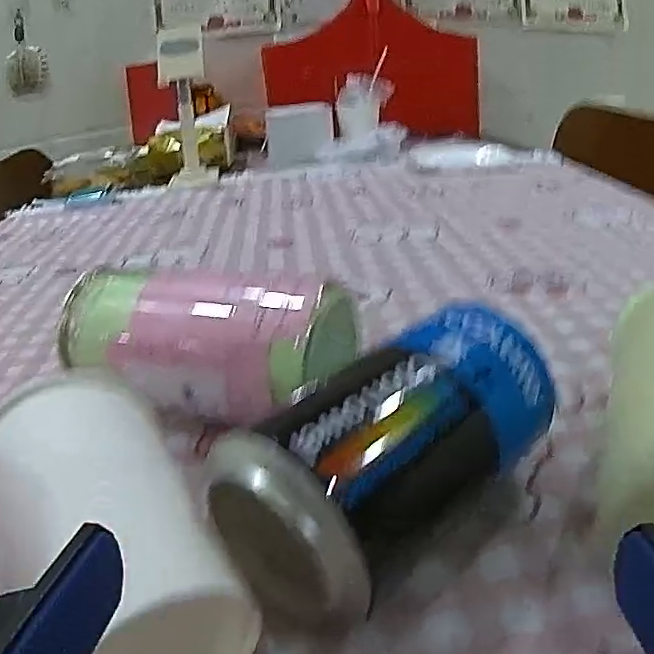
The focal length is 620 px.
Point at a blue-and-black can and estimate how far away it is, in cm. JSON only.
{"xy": [355, 470], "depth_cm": 15.4}
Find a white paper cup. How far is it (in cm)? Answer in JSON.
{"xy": [71, 452], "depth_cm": 15.7}
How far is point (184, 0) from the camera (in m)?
1.14
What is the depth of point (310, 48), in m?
1.05
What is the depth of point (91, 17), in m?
1.12
